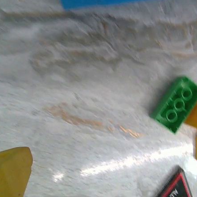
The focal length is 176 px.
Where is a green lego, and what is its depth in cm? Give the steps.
Pixel: (178, 103)
Edges: (162, 124), (192, 81)
Span in the image = sqrt((192 - 162)^2 + (124 - 81)^2) = 52 px
Physical span: about 6.3 cm
Depth = focal length * physical span / span in the image = 176 * 6.3 / 52 = 21.3 cm
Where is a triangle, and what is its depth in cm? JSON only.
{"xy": [174, 186], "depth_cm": 22.2}
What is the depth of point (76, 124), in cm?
21.1
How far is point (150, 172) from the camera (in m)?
0.225
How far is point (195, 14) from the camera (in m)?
0.229
